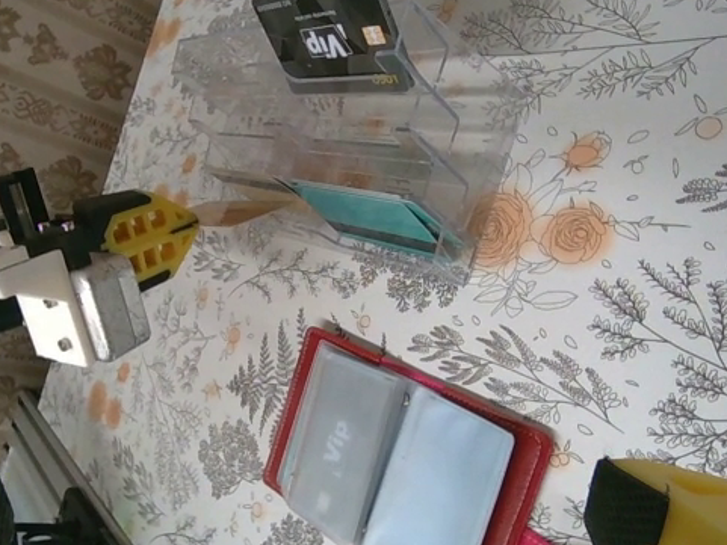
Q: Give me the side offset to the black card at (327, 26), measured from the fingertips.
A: Right: 16 mm.
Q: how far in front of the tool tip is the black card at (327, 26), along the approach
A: Roughly 225 mm.
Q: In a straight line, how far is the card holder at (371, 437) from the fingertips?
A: Roughly 226 mm.
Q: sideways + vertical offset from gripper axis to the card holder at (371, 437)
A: Right: 41 mm, down: 140 mm.
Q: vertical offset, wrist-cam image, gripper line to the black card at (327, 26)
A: Up: 57 mm.
